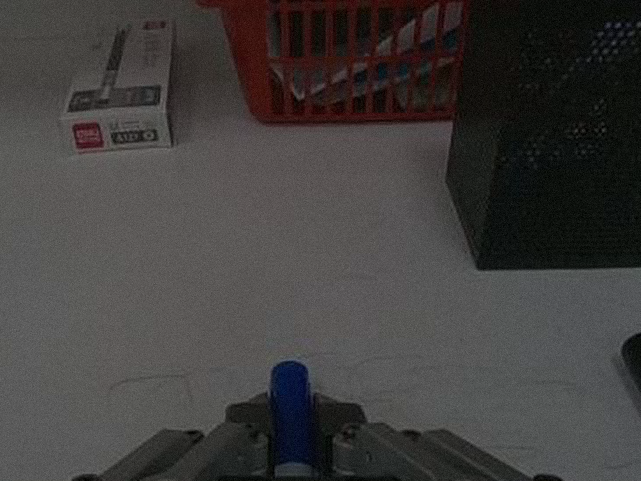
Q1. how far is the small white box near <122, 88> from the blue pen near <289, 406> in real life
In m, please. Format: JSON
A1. {"value_m": 0.246}

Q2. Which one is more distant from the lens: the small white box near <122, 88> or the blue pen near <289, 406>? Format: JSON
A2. {"value": "small white box"}

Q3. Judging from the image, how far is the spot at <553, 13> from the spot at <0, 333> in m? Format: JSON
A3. {"value_m": 0.226}

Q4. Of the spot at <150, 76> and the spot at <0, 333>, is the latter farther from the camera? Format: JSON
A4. {"value": false}

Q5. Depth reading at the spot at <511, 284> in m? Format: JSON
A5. {"value_m": 0.280}

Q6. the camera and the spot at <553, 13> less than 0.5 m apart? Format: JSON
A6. {"value": true}

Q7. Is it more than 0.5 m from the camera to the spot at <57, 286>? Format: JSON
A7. {"value": false}

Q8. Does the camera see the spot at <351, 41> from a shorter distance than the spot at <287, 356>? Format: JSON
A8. {"value": false}

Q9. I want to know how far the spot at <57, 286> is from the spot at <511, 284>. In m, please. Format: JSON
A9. {"value_m": 0.185}

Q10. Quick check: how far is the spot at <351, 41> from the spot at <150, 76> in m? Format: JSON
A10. {"value_m": 0.120}

